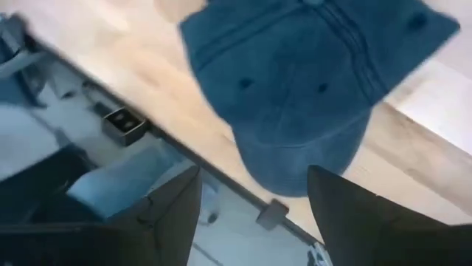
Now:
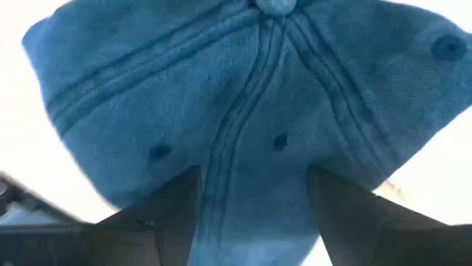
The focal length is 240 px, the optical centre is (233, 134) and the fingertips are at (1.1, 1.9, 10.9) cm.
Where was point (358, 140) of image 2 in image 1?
[364, 80]
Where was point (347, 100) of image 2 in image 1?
[361, 57]
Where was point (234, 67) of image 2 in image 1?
[289, 37]
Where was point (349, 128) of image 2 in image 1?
[360, 74]
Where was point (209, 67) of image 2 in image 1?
[275, 36]
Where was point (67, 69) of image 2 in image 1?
[202, 38]
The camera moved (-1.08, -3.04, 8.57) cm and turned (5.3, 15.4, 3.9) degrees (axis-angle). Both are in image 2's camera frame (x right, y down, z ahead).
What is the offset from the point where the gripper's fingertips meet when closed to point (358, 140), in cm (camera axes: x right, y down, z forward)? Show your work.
Same point in image 1: (364, 80)
Lens distortion: small
Corrected for the turn = (364, 80) rotated by (-5.3, -15.4, -3.9) degrees = (285, 101)
Shift in x = 285 − 358 = -73 px
Pixels from centre = 285 − 233 = 52 px
Depth = (focal length × move right − pixels from centre × move ahead) ÷ shift = (240 × (-1.08) − 52 × 8.57) ÷ (-73) = (-259.2 − 445.64) ÷ (-73) = -704.84 ÷ (-73) = 9.7 cm
Right of the camera = (x − centre x) × depth ÷ focal length = (358 − 233) × 9.7 ÷ 240 = 5.1 cm
Down from the camera = (y − centre y) × depth ÷ focal length = (140 − 134) × 9.7 ÷ 240 = 0.2 cm
From the fingertips = (right, down, depth) − fingertips = (5.1, 0.2, 9.7) − (1.1, 1.9, 10.9) = (4.0, -1.7, -1.2) cm
Between the fingers? no
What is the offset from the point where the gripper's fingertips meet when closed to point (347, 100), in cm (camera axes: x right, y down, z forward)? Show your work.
Same point in image 1: (361, 57)
Lens distortion: small
Corrected for the turn = (361, 57) rotated by (-5.3, -15.4, -3.9) degrees = (281, 81)
Shift in x = 281 − 347 = -66 px
Pixels from centre = 281 − 233 = 48 px
Depth = (focal length × move right − pixels from centre × move ahead) ÷ shift = (240 × (-1.08) − 48 × 8.57) ÷ (-66) = (-259.2 − 411.36) ÷ (-66) = -670.56 ÷ (-66) = 10.2 cm
Right of the camera = (x − centre x) × depth ÷ focal length = (347 − 233) × 10.2 ÷ 240 = 4.8 cm
Down from the camera = (y − centre y) × depth ÷ focal length = (100 − 134) × 10.2 ÷ 240 = -1.4 cm
From the fingertips = (right, down, depth) − fingertips = (4.8, -1.4, 10.2) − (1.1, 1.9, 10.9) = (3.7, -3.3, -0.7) cm
Between the fingers? no
